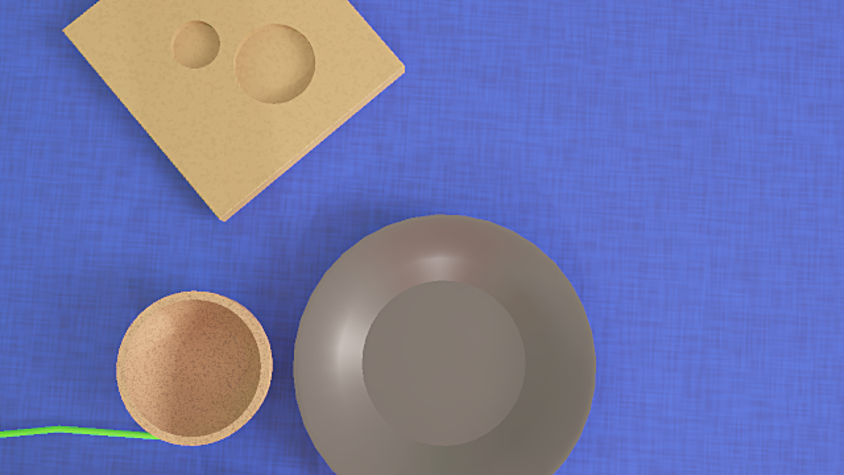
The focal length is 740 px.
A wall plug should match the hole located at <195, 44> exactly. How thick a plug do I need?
approx. 1.1 inches
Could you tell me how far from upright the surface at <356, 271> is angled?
approx. 60°
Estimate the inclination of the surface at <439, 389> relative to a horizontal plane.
approx. 0°
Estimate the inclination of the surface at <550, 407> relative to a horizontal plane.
approx. 30°
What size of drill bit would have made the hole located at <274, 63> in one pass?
approx. 1.9 inches
